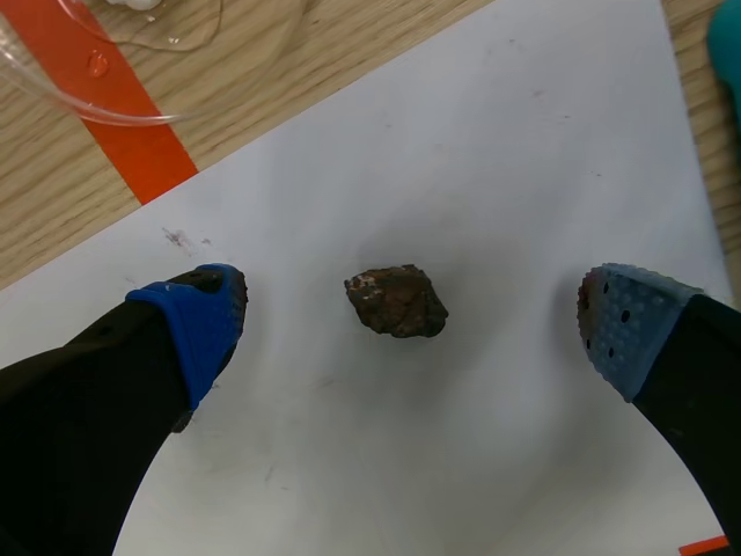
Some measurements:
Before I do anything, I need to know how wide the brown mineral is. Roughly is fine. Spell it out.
two centimetres
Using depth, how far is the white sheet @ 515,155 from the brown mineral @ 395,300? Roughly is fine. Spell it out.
five centimetres
